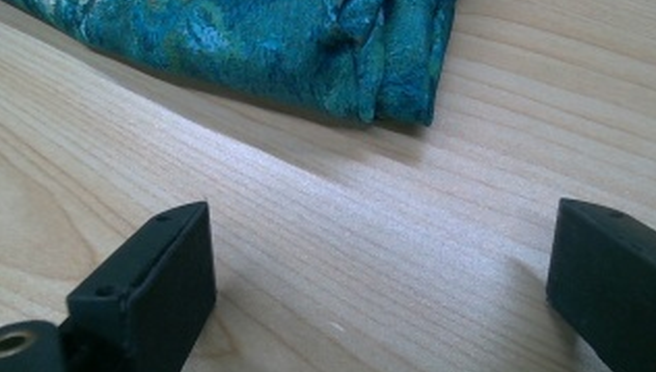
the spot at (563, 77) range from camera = 13.5 centimeters
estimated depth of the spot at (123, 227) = 11.4 centimeters
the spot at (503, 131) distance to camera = 12.5 centimeters
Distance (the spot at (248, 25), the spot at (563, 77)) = 9.4 centimeters
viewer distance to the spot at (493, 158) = 12.1 centimeters
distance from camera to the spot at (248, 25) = 11.1 centimeters
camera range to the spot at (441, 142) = 12.4 centimeters
